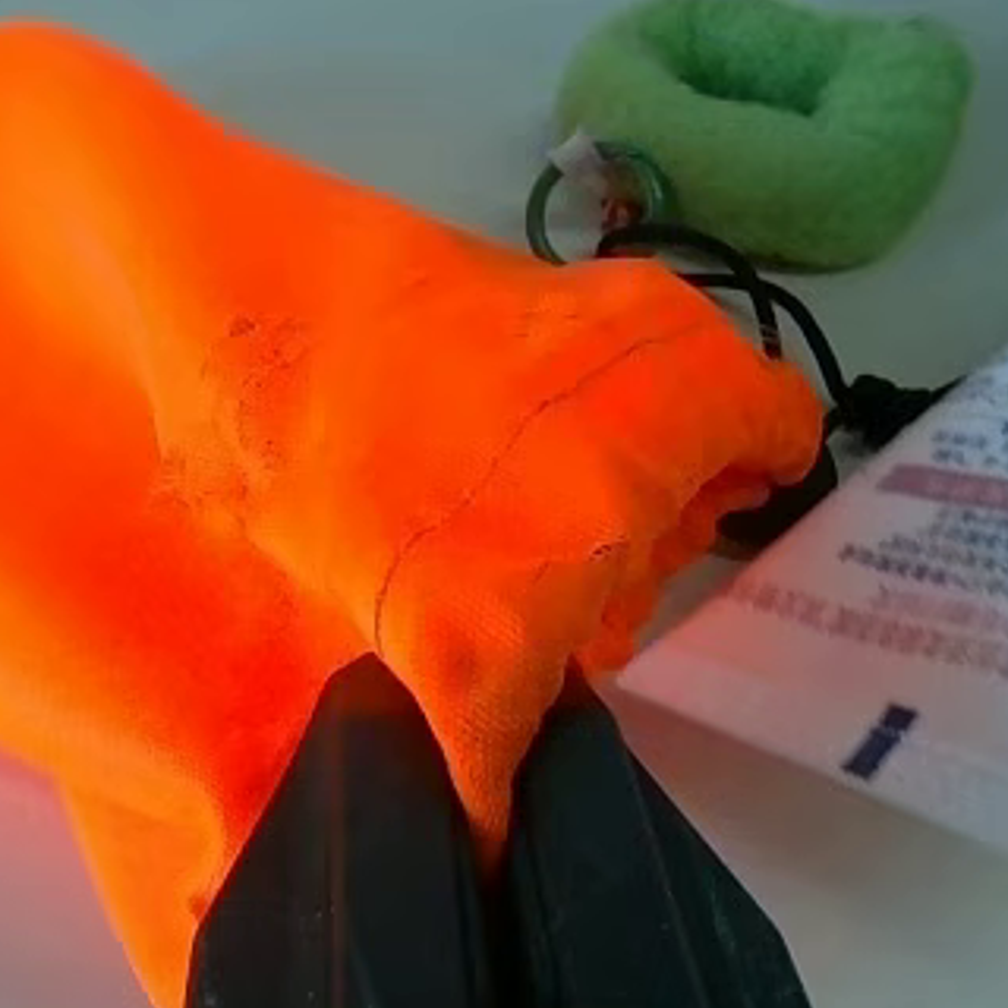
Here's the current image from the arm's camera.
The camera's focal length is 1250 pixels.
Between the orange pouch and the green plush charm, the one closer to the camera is the orange pouch.
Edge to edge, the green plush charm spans 0.07 metres.
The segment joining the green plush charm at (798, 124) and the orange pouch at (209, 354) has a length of 0.13 metres.
